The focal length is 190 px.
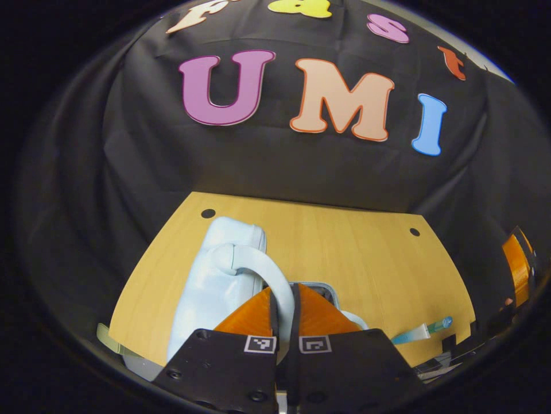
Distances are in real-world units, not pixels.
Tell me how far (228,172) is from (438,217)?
983 millimetres

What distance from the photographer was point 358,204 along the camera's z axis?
0.666 m

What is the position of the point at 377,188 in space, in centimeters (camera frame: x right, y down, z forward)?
(37.9, -7.9, 60.8)

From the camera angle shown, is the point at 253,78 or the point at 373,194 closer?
the point at 253,78

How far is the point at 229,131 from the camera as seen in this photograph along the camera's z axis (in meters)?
0.525

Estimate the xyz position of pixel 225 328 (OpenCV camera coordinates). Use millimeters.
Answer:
(-29, 75, 78)

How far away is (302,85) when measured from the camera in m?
0.408

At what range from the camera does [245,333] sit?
74 mm

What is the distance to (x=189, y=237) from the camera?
1.679ft

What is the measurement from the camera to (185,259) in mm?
444

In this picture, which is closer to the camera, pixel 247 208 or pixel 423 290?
pixel 423 290

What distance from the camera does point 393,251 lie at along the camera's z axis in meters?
0.498

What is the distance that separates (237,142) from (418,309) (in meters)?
0.793

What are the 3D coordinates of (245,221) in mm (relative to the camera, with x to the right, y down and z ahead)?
(-97, 52, 591)

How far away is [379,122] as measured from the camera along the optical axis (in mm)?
448

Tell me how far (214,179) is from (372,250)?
0.617 m

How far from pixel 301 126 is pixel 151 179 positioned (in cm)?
65.1

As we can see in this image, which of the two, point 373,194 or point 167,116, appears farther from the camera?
point 373,194

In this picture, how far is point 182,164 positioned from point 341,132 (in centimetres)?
56.9

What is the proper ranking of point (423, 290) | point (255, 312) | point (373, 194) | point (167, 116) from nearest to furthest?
1. point (255, 312)
2. point (423, 290)
3. point (167, 116)
4. point (373, 194)

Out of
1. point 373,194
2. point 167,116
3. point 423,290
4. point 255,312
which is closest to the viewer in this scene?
point 255,312

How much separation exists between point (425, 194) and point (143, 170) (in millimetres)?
1221

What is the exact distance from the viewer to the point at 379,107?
1.356ft
